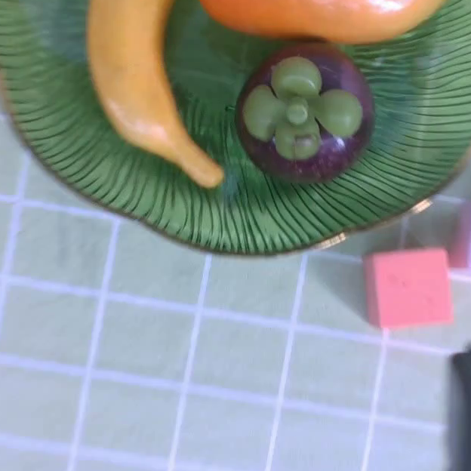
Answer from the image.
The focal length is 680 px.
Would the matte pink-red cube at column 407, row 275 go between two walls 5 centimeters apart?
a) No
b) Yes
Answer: b
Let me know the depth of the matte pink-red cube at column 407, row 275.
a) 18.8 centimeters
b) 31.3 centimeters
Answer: b
